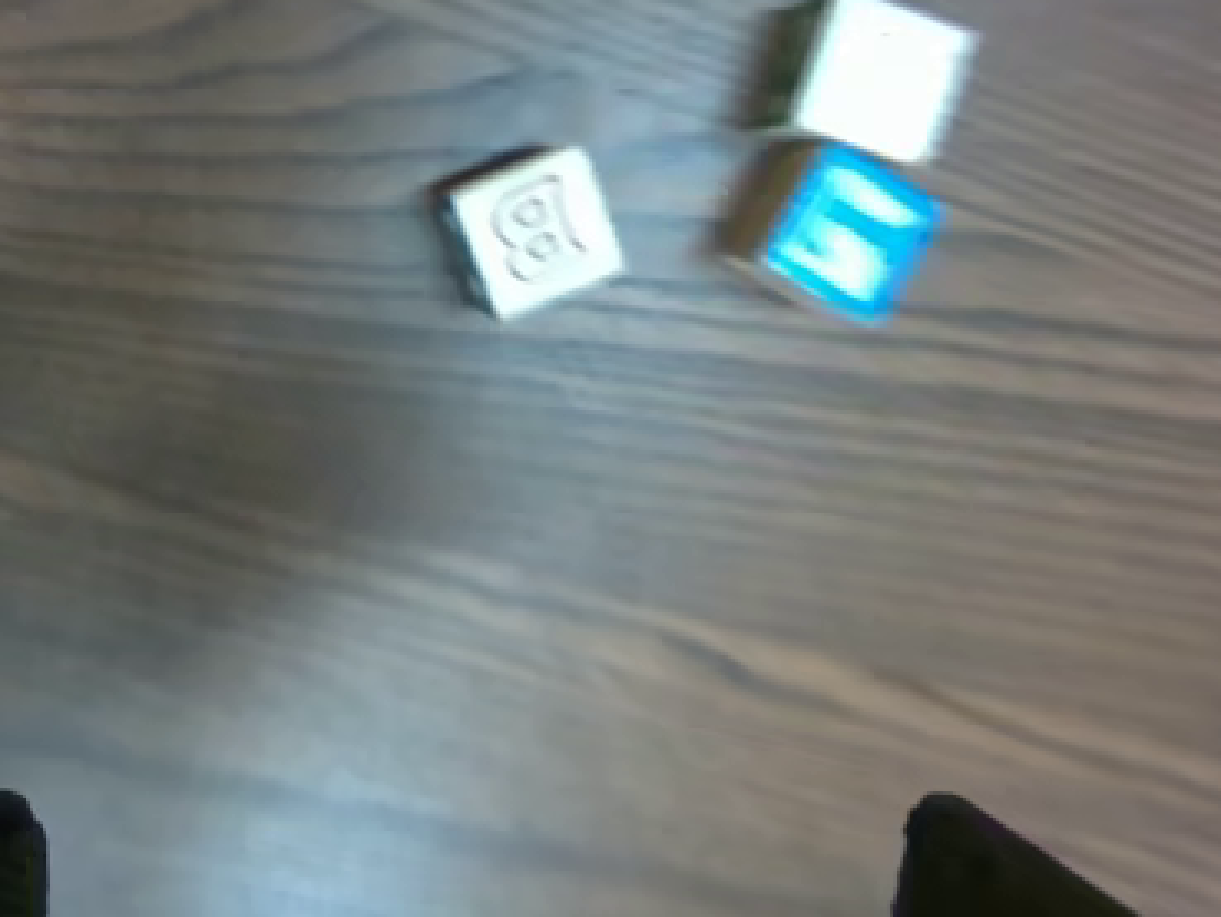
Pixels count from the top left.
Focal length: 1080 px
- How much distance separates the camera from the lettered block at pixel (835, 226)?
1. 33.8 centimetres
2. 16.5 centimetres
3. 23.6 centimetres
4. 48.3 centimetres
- 3.
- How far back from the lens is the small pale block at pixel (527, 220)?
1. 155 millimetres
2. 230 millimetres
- 2.
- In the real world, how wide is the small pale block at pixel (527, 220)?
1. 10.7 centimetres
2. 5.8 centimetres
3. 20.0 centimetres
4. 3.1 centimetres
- 4.
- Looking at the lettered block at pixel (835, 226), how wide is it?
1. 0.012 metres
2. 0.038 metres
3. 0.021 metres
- 2.
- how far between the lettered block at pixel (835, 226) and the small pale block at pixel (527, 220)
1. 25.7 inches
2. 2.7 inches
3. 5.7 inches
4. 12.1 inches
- 2.
